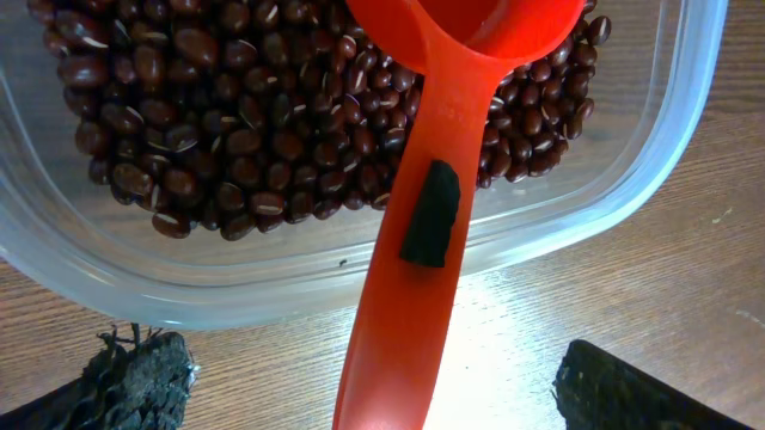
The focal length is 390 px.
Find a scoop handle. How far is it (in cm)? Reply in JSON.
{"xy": [408, 296], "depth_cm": 7.0}
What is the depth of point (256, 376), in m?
0.161
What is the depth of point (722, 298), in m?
0.261
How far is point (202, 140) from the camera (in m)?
0.085
